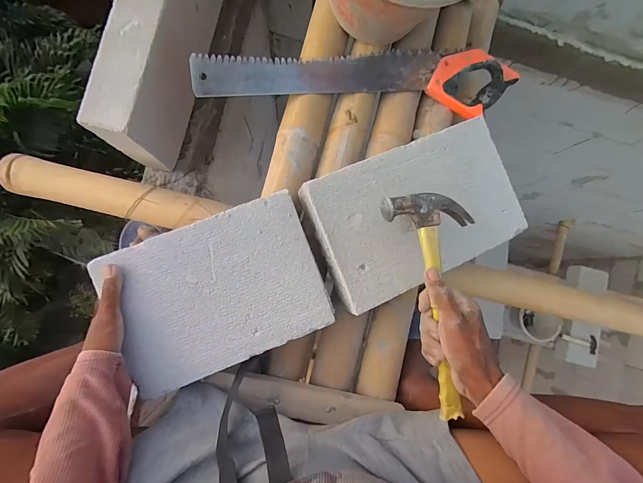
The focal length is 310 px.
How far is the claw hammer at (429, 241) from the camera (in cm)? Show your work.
Edges: (399, 196), (463, 417)
True size parallel to the image plane ≈ 28.7 cm
Size in the image = √((463 - 399)² + (417 - 196)²) = 230 px
Depth = focal length × true size / size in the image = 310 × 28.7 / 230 = 38.7 cm
